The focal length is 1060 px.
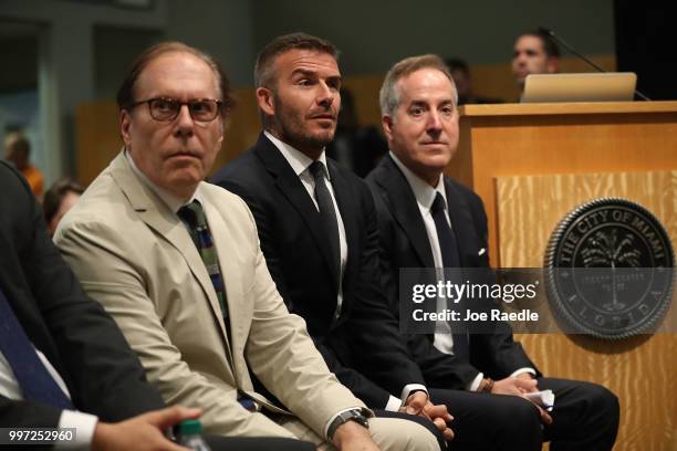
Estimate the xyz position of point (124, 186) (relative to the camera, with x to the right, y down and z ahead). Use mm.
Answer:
(-476, -87, 2357)

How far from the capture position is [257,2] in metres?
10.9

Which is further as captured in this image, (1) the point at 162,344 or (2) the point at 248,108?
(2) the point at 248,108

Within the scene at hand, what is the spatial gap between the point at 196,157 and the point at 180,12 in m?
8.47

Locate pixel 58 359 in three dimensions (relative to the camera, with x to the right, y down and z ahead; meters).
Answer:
(-0.54, 0.26, 2.04)

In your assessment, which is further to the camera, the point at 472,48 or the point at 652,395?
the point at 472,48

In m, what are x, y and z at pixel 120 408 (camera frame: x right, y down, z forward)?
(-0.41, 0.34, 1.99)

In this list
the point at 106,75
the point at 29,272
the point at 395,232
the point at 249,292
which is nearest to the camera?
the point at 29,272

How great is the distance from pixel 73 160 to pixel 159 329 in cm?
824

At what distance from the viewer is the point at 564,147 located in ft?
12.2

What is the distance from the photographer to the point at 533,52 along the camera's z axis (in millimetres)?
5836

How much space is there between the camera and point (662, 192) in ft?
12.1

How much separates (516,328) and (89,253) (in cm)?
182

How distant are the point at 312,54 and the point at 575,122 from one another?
1.10 meters

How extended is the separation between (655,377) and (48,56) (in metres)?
7.44

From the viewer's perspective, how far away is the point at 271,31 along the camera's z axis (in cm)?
1064

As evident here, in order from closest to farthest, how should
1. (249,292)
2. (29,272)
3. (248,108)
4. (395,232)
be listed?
(29,272), (249,292), (395,232), (248,108)

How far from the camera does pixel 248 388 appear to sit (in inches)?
96.9

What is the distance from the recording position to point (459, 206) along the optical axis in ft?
11.5

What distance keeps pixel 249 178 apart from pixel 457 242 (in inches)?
31.8

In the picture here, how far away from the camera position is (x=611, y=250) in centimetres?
363

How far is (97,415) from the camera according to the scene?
2.01 m

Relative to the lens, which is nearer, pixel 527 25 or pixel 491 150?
pixel 491 150
